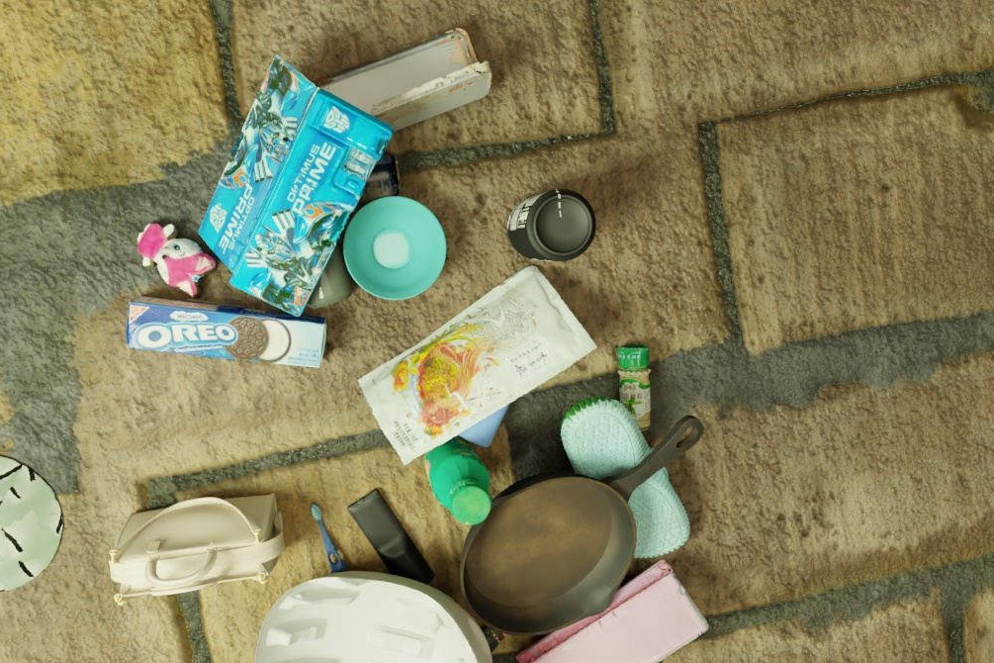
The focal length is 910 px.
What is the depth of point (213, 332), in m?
1.048
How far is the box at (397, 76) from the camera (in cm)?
106.4
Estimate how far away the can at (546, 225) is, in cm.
107.0
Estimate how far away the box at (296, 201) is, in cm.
100.2
